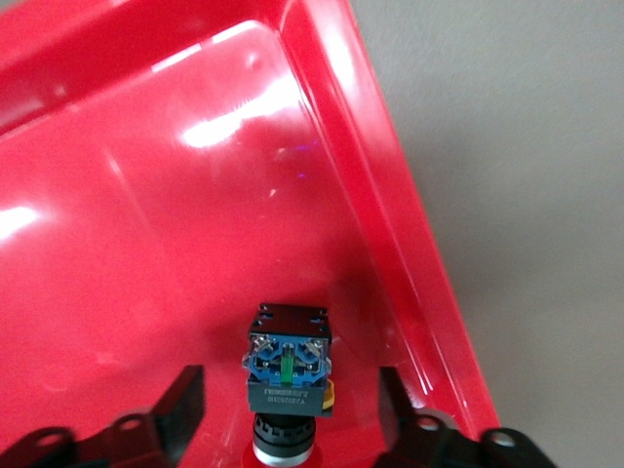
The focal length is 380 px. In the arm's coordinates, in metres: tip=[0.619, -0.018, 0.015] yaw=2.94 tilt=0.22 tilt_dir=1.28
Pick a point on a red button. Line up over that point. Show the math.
Red button: at (290, 367)
Going straight down, the gripper lands at: (291, 381)
Error right in the picture ≈ 0.001 m
Error up in the picture ≈ 0.009 m
Picture right, in the arm's axes = (cos(yaw), sin(yaw)) = (cos(2.94), sin(2.94)) = (-0.980, 0.200)
Picture up, in the arm's axes = (-sin(yaw), cos(yaw)) = (-0.200, -0.980)
Move = error right * picture right + error up * picture up = 0.001 * (-0.980, 0.200) + 0.009 * (-0.200, -0.980) = (-0.003, -0.009) m
New position = tip + move = (0.619, -0.018) + (-0.003, -0.009) = (0.616, -0.027) m
Length of the move = sqrt((-0.003)^2 + (-0.009)^2) = 0.009 m
Lined up to begin with (within 0.02 m)? 0.009 < 0.02, so yes
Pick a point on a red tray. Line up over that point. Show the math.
Red tray: at (146, 195)
Going straight down, the gripper lands at: (291, 381)
Error right in the picture ≈ -0.062 m
Error up in the picture ≈ 0.078 m
Picture right, in the arm's axes = (cos(yaw), sin(yaw)) = (cos(2.94), sin(2.94)) = (-0.980, 0.200)
Picture up, in the arm's axes = (-sin(yaw), cos(yaw)) = (-0.200, -0.980)
Move = error right * picture right + error up * picture up = -0.062 * (-0.980, 0.200) + 0.078 * (-0.200, -0.980) = (0.045, -0.089) m
New position = tip + move = (0.619, -0.018) + (0.045, -0.089) = (0.664, -0.107) m
Length of the move = sqrt(0.045^2 + (-0.089)^2) = 0.100 m
Lined up to begin with (within 0.02 m)? 0.100 >= 0.02, so no
